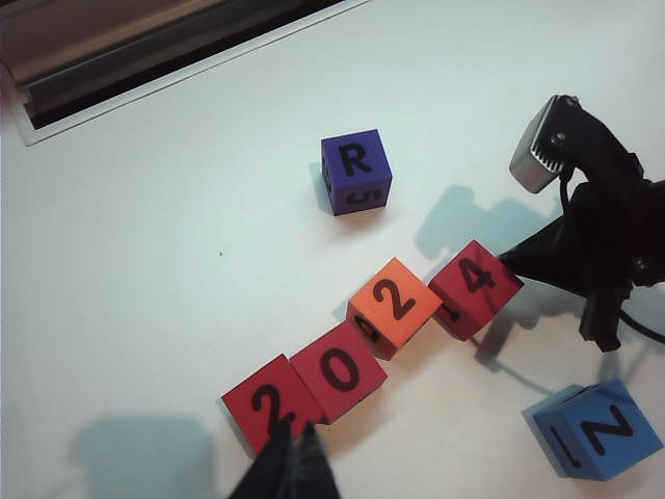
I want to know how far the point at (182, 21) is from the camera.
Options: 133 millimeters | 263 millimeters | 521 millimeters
521 millimeters

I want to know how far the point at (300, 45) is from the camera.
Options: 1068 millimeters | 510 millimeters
510 millimeters

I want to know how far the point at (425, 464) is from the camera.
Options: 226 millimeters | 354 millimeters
354 millimeters

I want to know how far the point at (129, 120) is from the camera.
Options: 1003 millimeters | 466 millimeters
466 millimeters

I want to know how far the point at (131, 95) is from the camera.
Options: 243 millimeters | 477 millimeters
477 millimeters

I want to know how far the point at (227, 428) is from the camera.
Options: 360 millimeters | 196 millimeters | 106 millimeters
360 millimeters

